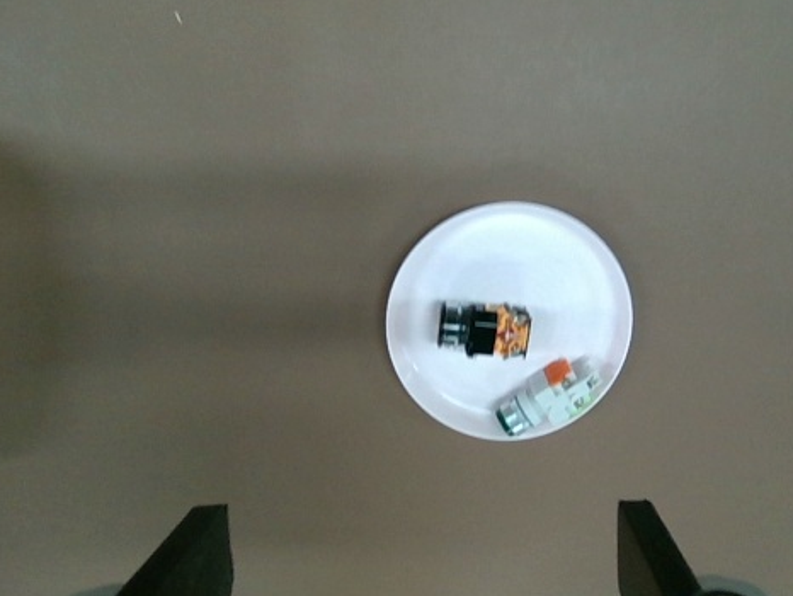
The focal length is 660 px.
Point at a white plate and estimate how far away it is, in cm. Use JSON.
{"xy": [533, 256], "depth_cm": 49.2}
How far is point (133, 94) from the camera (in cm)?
46.2
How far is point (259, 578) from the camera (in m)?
0.551
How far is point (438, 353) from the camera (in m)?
0.508
